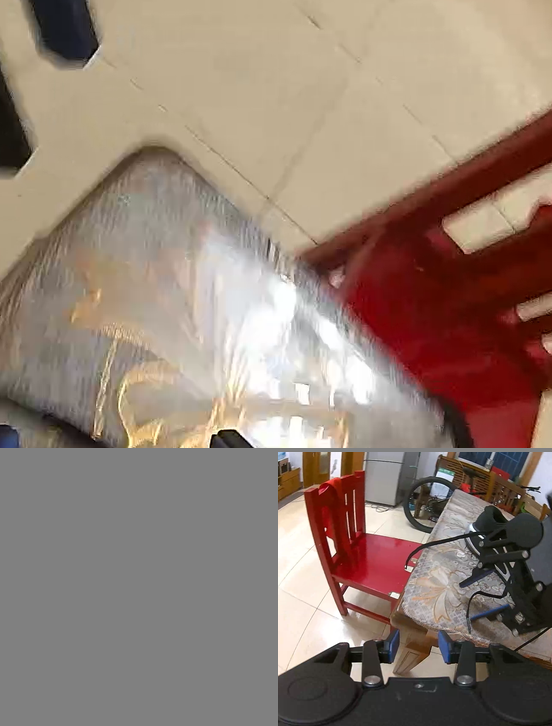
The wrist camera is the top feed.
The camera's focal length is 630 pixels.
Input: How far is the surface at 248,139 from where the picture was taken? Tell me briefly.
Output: Along the camera's viewing axis, the surface at 248,139 is 122.7 centimetres out.
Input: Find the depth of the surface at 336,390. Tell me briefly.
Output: The surface at 336,390 is at a depth of 21.7 centimetres.
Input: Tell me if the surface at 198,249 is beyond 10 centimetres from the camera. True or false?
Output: True.
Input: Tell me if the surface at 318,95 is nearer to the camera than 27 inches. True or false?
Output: False.
